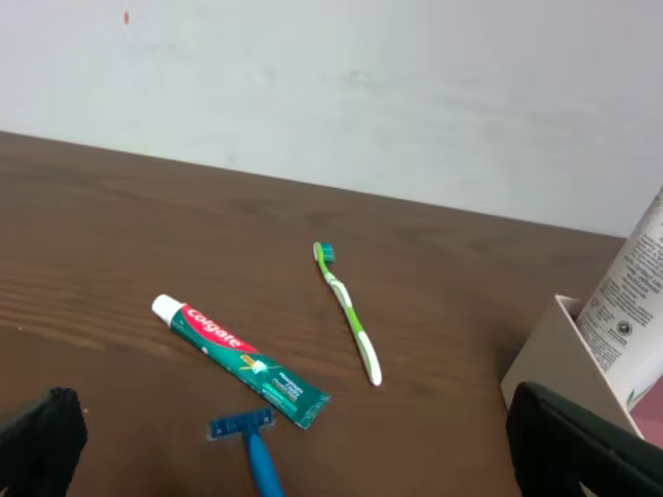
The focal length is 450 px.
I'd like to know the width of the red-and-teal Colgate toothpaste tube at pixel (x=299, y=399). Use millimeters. Around 23 millimeters
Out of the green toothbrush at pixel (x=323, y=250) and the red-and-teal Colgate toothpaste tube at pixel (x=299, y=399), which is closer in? The red-and-teal Colgate toothpaste tube
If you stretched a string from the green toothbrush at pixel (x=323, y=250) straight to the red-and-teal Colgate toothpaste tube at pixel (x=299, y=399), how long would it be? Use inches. Around 7.5 inches
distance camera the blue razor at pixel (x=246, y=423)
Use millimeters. Around 281 millimeters
